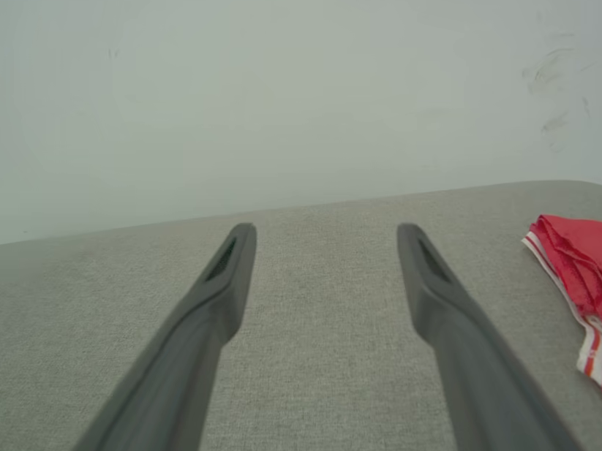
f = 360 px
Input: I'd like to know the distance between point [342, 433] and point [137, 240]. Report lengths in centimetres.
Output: Roughly 39.5 cm
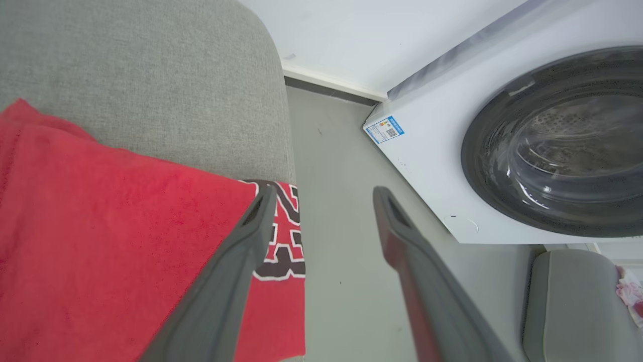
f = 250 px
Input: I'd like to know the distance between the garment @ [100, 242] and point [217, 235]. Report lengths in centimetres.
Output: Roughly 6.1 cm
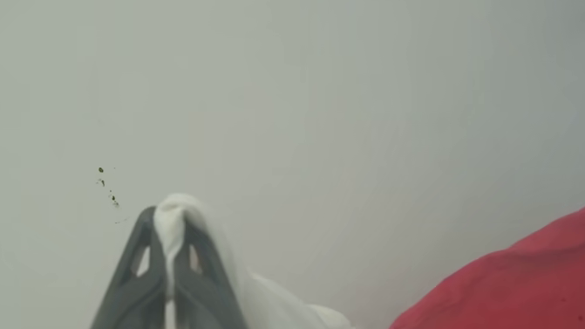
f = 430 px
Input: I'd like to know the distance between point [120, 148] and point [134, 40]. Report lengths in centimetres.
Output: Roughly 9.4 cm
